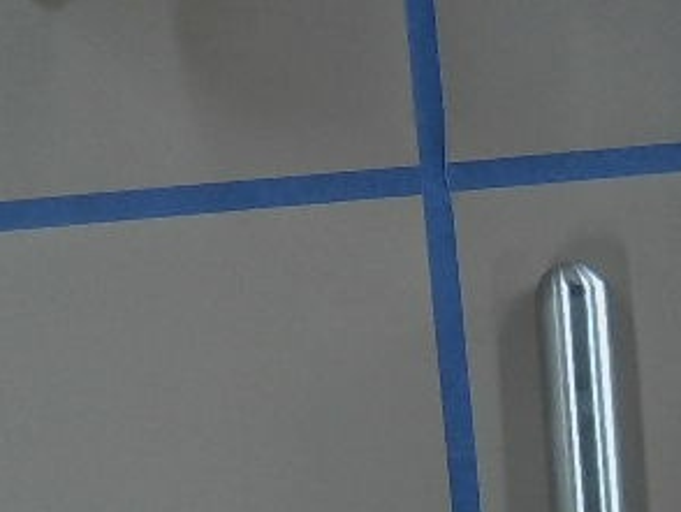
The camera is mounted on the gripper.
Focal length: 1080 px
Prompt: Determine whether pixel (123, 22) is positioned at a distance of less than 29 in from the camera.
Response: yes

Prompt: need distance pixel (1, 369) to pixel (204, 91)
Round it.
Response: Approximately 5 in.

Prompt: Compute the depth of pixel (596, 371) in camera coordinates. Round it.
Response: It's about 14 in away.

Prompt: Depth estimate for pixel (142, 318), please. Round it.
Response: Depth: 14 in.

Prompt: I'd like the distance from the camera to pixel (204, 91). Round it.
Response: About 15 in from the camera.

Prompt: What is the depth value of pixel (1, 369)? Round it.
Response: I'd estimate 14 in.

Prompt: Estimate how far from the lens pixel (473, 313) is. Round it.
Response: About 14 in from the camera.

